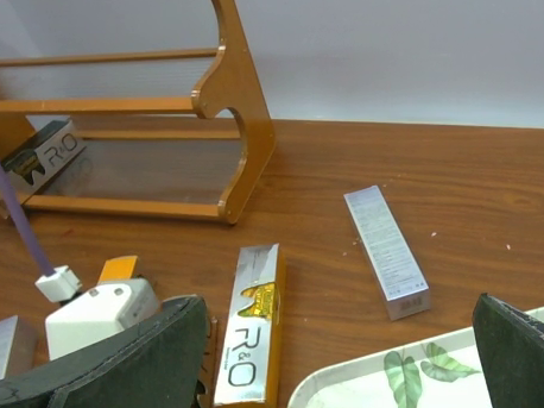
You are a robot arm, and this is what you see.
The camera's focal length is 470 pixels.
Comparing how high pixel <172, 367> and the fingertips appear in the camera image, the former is lower.
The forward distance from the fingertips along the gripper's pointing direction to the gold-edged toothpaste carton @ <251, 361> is 117 mm.
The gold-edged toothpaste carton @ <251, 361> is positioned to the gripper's left.
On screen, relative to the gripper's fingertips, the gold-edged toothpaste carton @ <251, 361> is lower.
